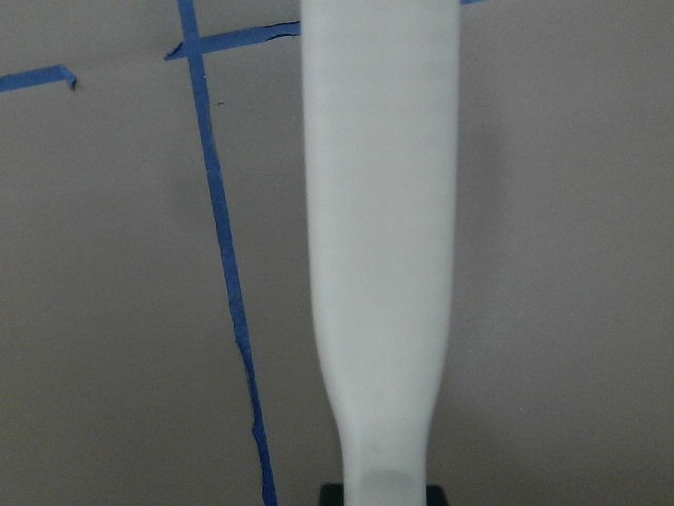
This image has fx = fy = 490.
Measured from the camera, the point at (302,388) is 33.4 centimeters away.
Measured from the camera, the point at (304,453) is 33.9 centimeters away.
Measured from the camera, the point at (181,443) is 34.4 centimeters away.
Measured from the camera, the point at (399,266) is 11.8 centimeters away.
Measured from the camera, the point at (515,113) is 30.6 centimeters away.
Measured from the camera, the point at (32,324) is 34.3 centimeters away.
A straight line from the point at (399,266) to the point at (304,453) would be 26.3 centimeters long.
